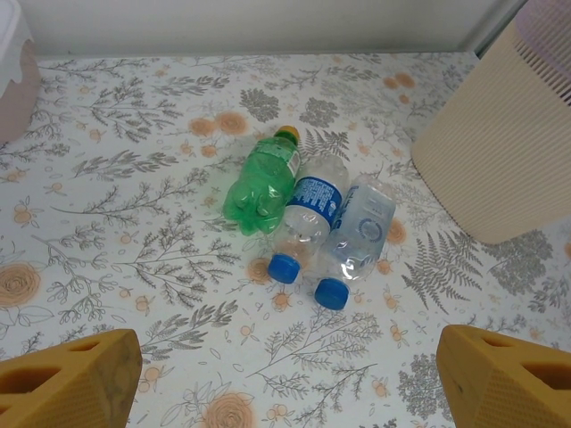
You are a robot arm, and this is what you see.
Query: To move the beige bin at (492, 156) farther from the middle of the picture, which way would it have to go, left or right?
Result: right
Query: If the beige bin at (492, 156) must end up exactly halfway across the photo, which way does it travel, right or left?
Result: left
